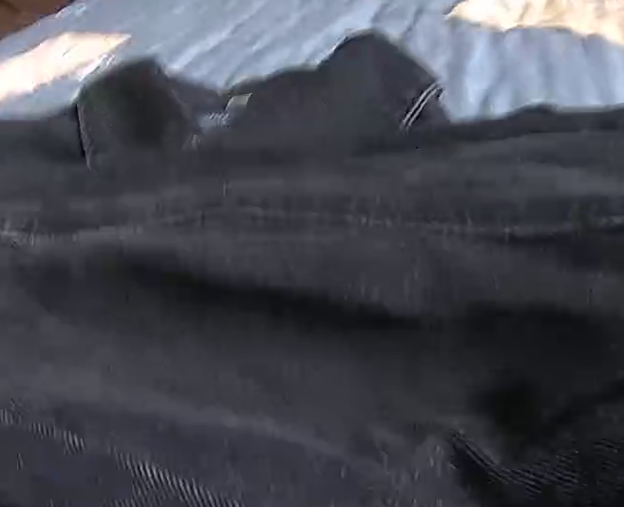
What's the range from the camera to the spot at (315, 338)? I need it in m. Approximately 0.174 metres
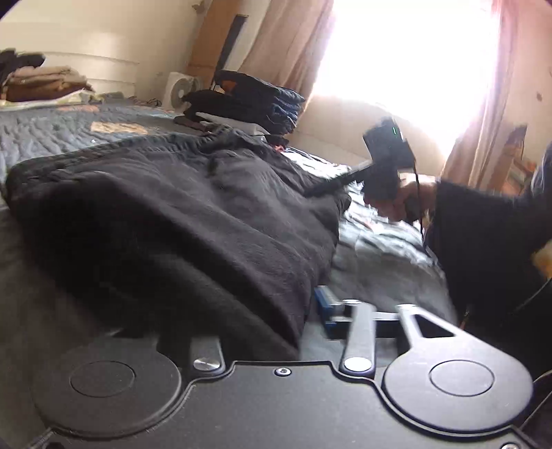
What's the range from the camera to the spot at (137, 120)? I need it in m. Approximately 0.800 metres
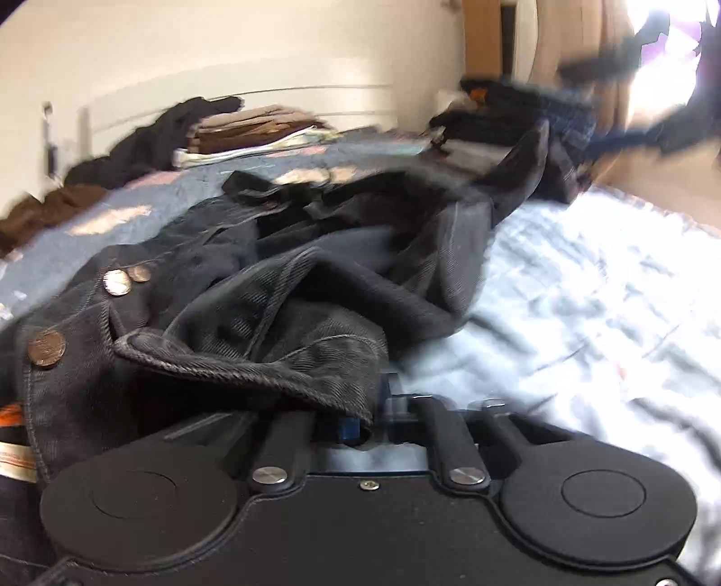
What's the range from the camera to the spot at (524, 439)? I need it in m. Approximately 0.073 metres
